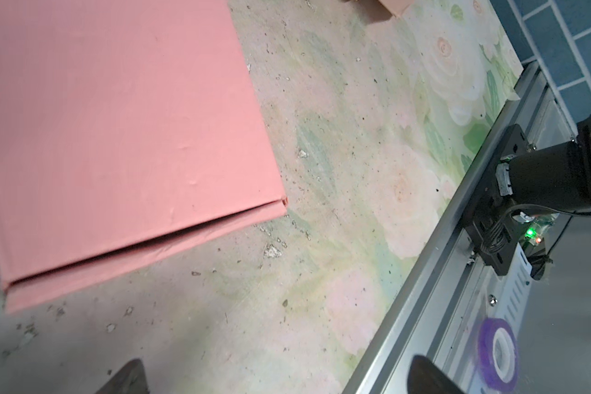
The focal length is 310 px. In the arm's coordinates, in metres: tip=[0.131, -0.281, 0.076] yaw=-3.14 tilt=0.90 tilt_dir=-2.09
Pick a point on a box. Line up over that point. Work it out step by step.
Box: pixel (120, 148)
Spot straight below the gripper: (195, 342)
Offset right in the picture ≈ -0.047 m
Offset up in the picture ≈ 0.068 m
Picture right, in the arm's axes = (cos(yaw), sin(yaw)) = (cos(-3.14), sin(-3.14)) = (-1.000, -0.002)
Picture up, in the arm's axes = (-sin(yaw), cos(yaw)) = (0.002, -1.000)
Move = offset right × picture right + offset up × picture up = -0.047 × (-1.000, -0.002) + 0.068 × (0.002, -1.000) = (0.047, -0.068) m
New position = tip + move = (0.131, -0.281) + (0.047, -0.068) = (0.178, -0.349) m
Length of the move = √(0.047² + (-0.068)²) = 0.083 m
Lined up to begin with (within 0.02 m)? 0.083 ≥ 0.02, so no
